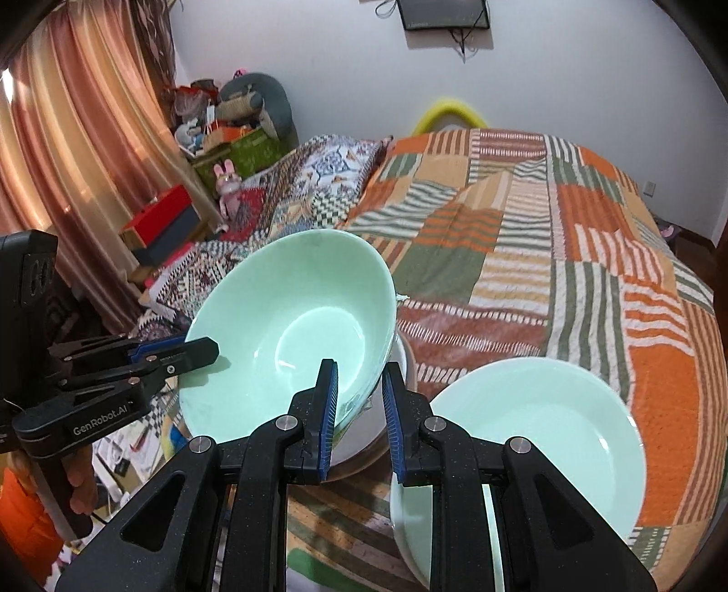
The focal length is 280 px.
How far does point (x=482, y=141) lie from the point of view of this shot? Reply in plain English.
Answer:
From where the picture was taken, point (x=482, y=141) is about 23 inches away.
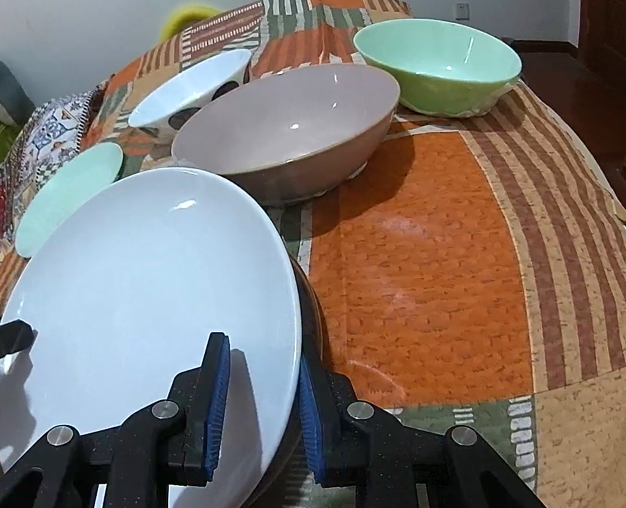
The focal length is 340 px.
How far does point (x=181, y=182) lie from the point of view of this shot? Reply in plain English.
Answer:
From where the picture was taken, point (x=181, y=182) is about 6 inches away.
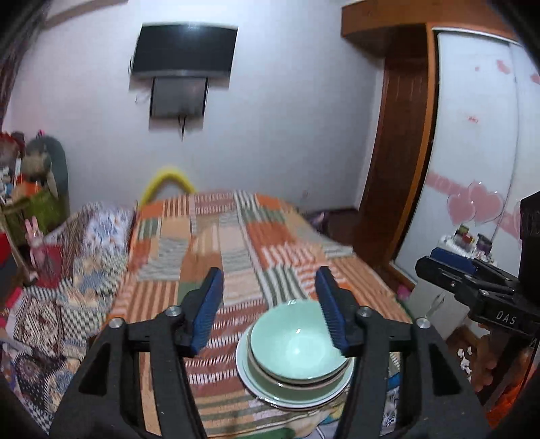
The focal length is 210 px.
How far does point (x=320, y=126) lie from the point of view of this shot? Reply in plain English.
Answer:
From where the picture was taken, point (x=320, y=126) is about 72 inches away.
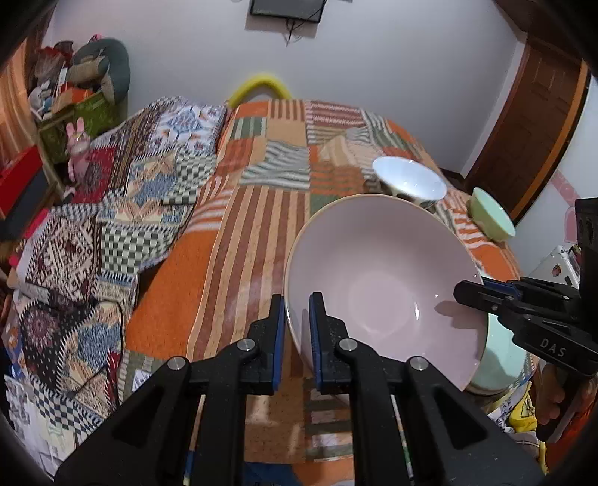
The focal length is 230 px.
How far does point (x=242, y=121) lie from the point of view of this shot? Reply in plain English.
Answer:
From where the picture was taken, point (x=242, y=121) is about 24 inches away.
